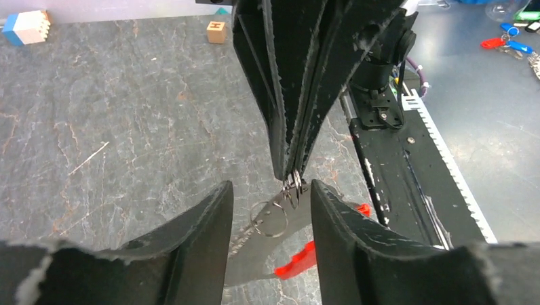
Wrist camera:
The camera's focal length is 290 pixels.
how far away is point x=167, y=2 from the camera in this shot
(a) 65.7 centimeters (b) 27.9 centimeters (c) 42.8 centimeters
a
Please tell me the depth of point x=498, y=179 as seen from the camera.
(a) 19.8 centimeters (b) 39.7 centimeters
b
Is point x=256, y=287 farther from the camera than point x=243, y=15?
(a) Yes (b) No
a
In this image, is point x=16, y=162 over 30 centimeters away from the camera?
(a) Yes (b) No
a
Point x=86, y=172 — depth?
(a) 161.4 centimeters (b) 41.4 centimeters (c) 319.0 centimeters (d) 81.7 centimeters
b
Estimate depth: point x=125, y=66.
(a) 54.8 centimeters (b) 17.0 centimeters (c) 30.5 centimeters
a
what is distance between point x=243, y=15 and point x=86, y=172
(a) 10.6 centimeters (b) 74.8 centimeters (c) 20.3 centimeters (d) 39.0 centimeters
d
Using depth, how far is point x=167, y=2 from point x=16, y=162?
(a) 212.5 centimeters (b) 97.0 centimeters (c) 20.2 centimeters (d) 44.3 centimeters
d
